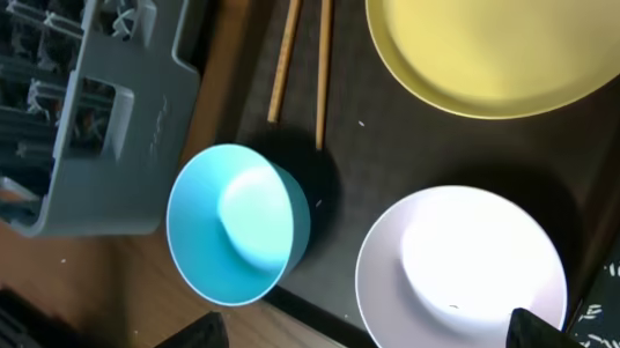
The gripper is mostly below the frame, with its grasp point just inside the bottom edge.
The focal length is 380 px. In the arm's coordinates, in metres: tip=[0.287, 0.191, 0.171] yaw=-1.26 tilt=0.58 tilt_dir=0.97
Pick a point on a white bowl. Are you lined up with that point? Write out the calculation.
White bowl: pixel (459, 261)
Going straight down, the gripper lands at: (454, 262)
Error right in the picture ≈ 0.003 m
Error up in the picture ≈ 0.001 m
Picture right, in the arm's axes = (cos(yaw), sin(yaw)) = (cos(-1.26), sin(-1.26)) = (0.306, -0.952)
Picture up, in the arm's axes = (-sin(yaw), cos(yaw)) = (0.952, 0.306)
Move = error right × picture right + error up × picture up = 0.003 × (0.306, -0.952) + 0.001 × (0.952, 0.306) = (0.002, -0.003) m
Target = tip + move = (0.287, 0.191) + (0.002, -0.003) = (0.289, 0.188) m
Distance to move = √(0.002² + (-0.003)²) = 0.004 m
Lined up (within 0.02 m)? 0.004 < 0.02, so yes
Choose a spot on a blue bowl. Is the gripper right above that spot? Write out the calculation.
Blue bowl: pixel (238, 208)
Going straight down, the gripper lands at: (454, 262)
Error right in the picture ≈ -0.184 m
Error up in the picture ≈ 0.037 m
Picture right, in the arm's axes = (cos(yaw), sin(yaw)) = (cos(-1.26), sin(-1.26)) = (0.306, -0.952)
Picture up, in the arm's axes = (-sin(yaw), cos(yaw)) = (0.952, 0.306)
Move = error right × picture right + error up × picture up = -0.184 × (0.306, -0.952) + 0.037 × (0.952, 0.306) = (-0.021, 0.186) m
Target = tip + move = (0.287, 0.191) + (-0.021, 0.186) = (0.266, 0.377) m
Distance to move = √((-0.021)² + 0.186²) = 0.187 m
Lined up (within 0.02 m)? 0.187 ≥ 0.02, so no
